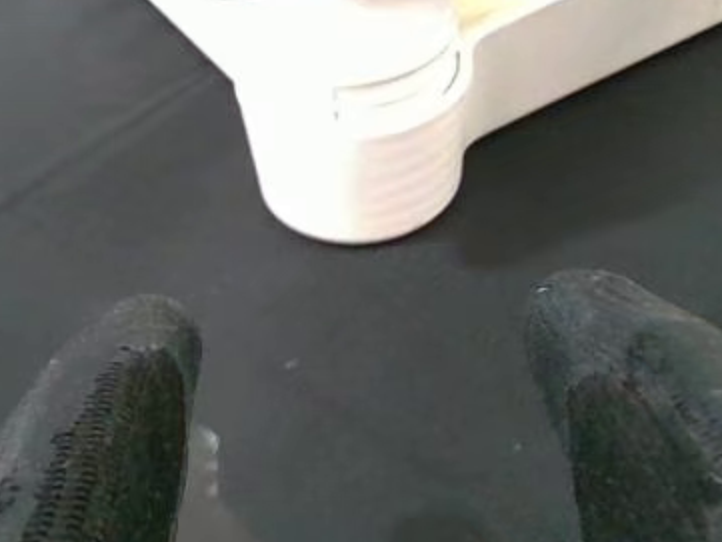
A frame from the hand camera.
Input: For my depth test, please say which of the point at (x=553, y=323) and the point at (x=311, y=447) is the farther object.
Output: the point at (x=311, y=447)
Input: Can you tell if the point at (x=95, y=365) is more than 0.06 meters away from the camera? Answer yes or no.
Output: yes
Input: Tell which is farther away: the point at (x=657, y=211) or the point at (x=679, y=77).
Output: the point at (x=679, y=77)
